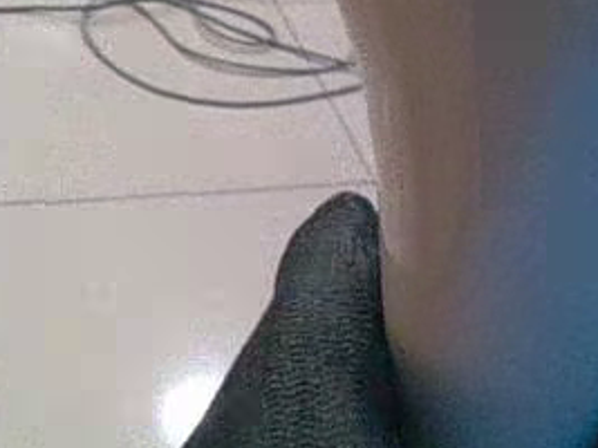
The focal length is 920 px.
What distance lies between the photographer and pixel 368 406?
0.06 m

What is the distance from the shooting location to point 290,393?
0.06 metres

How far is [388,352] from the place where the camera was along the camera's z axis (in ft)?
0.23

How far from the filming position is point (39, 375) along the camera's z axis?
3.098 feet

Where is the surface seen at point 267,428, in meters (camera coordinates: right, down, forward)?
(-0.002, 0.013, 0.062)

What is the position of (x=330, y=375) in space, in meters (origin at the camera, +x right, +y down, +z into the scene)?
(0.002, 0.010, 0.064)

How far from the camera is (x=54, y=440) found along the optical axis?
89.6 centimetres

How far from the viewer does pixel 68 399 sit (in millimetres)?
929

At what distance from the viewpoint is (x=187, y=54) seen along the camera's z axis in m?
1.42

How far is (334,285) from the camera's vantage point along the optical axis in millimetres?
74

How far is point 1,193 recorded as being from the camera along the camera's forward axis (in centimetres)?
112.5
